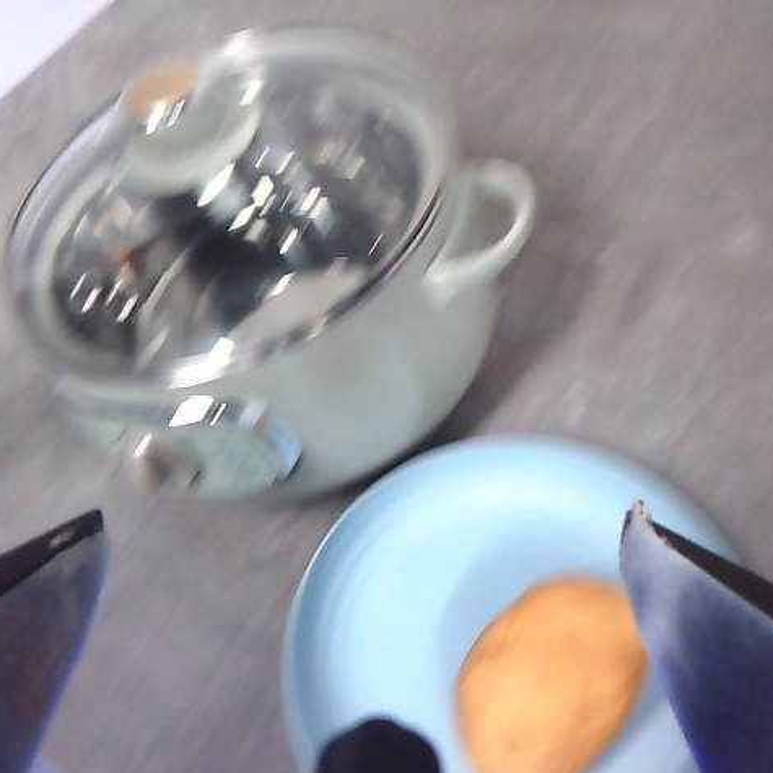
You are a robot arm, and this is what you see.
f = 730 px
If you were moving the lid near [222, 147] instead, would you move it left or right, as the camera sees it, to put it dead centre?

right

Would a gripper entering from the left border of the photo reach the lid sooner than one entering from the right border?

yes

